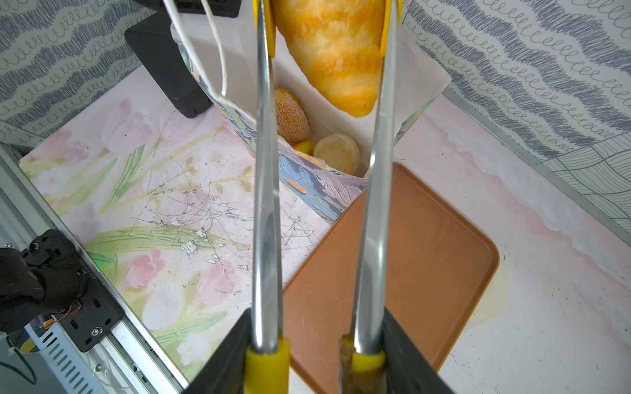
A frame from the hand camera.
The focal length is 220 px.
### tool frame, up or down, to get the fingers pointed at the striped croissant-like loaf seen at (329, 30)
Up.

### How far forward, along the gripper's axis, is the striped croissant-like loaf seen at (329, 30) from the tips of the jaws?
5.7 cm.

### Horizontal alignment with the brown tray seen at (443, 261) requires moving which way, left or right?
Right.

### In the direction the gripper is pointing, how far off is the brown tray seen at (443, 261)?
24.9 cm.

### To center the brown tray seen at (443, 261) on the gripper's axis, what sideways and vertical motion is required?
Right 23.8 cm; down 19.8 cm.

